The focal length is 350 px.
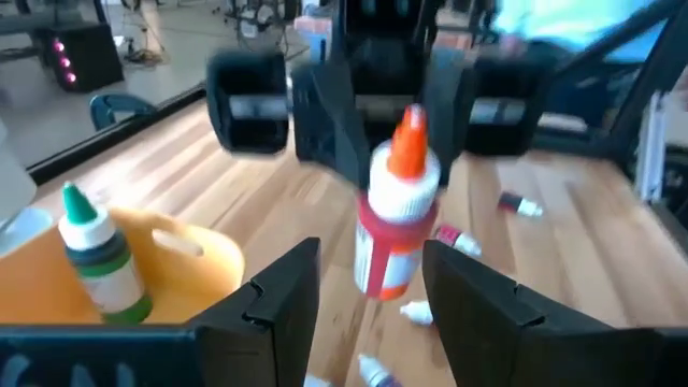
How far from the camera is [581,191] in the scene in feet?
1.550

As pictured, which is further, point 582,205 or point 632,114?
point 632,114

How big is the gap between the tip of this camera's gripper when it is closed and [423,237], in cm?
4.6

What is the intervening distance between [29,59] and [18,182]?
3782 millimetres

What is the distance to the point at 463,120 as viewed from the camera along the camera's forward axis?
178 millimetres

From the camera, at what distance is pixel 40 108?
2.537m

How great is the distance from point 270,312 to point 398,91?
17.4 cm

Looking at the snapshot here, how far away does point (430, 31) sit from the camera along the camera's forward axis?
206 millimetres

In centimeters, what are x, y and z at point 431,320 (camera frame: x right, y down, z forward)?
(6.9, 10.1, 28.0)

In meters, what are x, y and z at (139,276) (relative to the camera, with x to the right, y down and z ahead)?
(-0.155, 0.060, 0.258)

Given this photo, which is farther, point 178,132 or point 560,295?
point 178,132

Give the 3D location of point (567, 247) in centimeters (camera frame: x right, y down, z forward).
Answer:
(24.0, 5.6, 37.6)

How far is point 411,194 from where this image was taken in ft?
0.416

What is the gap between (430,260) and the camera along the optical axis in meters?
0.099

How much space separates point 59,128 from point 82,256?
2.749 m

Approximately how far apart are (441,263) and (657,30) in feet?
1.908

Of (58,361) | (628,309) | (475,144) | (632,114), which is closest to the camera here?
(58,361)

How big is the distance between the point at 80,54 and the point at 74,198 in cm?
344.9

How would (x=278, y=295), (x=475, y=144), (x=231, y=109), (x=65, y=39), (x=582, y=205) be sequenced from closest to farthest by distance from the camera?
(x=278, y=295) < (x=231, y=109) < (x=475, y=144) < (x=582, y=205) < (x=65, y=39)

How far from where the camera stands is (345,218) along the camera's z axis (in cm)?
39.4

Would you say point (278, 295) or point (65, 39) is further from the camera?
point (65, 39)

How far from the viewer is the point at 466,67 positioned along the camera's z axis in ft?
0.604

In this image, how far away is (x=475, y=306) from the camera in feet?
0.244

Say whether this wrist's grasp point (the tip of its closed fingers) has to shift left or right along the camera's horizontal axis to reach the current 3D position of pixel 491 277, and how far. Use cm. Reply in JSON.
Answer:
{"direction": "right", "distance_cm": 2.3}

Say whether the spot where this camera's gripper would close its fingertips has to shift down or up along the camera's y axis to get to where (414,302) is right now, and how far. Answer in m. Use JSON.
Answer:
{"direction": "down", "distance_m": 0.069}

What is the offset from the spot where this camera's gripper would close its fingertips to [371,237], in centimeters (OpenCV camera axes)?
(0.1, -0.1, 4.1)

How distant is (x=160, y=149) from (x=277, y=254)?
0.932 feet
